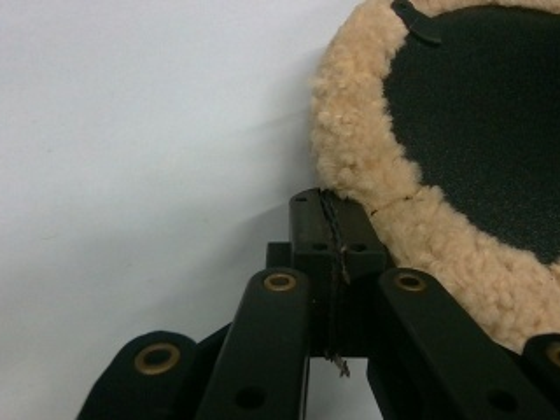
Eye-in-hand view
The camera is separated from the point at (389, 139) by 4.3in.
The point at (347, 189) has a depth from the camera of 3.9in.
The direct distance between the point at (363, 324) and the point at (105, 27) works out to 5.9in.
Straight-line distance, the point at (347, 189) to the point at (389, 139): 0.9in.
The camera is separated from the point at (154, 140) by 5.1in.
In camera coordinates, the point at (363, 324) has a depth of 3.0in.
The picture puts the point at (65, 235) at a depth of 4.5in.
